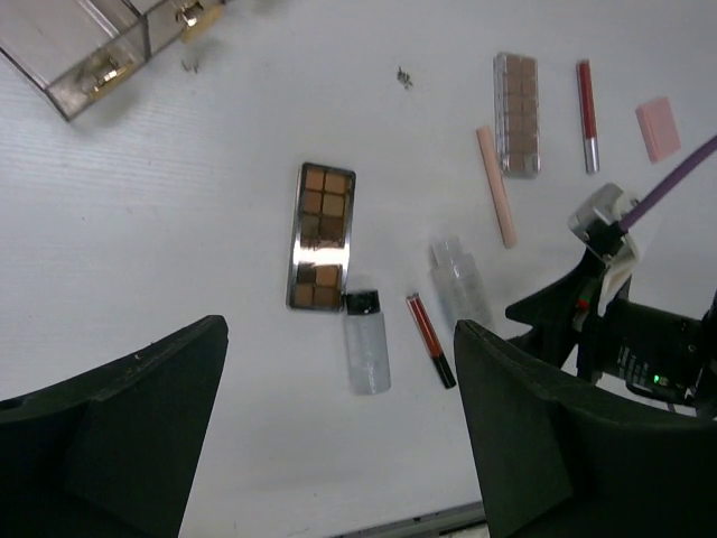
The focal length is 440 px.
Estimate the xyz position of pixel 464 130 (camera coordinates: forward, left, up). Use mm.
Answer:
(454, -115, 151)

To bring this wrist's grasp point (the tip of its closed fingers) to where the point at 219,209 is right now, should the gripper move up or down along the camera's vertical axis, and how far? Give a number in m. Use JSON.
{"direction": "up", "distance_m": 0.072}

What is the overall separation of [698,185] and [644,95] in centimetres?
15.6

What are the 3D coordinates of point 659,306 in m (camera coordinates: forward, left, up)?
(0.576, -0.406, -0.041)

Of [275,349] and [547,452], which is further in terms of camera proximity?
[275,349]

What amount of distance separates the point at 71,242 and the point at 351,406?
26.9 centimetres

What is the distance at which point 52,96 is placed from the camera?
272mm

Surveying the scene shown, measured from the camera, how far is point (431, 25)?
1.437 ft

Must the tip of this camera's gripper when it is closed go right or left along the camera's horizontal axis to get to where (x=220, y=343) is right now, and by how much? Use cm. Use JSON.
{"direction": "left", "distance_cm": 3.9}

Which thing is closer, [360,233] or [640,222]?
[640,222]

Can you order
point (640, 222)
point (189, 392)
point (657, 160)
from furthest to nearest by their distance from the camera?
point (657, 160) → point (640, 222) → point (189, 392)

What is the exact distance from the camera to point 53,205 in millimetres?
317

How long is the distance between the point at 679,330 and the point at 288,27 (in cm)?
38.5

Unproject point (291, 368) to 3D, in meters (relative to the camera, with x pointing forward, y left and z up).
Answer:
(0.387, 0.055, -0.082)

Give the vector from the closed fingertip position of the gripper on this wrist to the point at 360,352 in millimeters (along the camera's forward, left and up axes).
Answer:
(248, -11, -52)

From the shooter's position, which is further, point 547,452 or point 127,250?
point 127,250

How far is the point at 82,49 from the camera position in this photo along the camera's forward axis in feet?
1.059

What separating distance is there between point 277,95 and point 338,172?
84mm

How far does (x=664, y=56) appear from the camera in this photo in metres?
0.575

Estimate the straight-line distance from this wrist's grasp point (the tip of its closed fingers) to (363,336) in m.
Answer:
0.242

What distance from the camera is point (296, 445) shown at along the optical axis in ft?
1.278

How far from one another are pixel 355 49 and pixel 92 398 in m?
0.406

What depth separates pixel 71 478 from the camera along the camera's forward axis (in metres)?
0.070

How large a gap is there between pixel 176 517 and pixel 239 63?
13.98 inches

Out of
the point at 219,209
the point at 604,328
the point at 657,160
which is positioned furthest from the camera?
the point at 657,160

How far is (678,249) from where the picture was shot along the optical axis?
591mm

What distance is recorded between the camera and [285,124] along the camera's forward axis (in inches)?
15.06
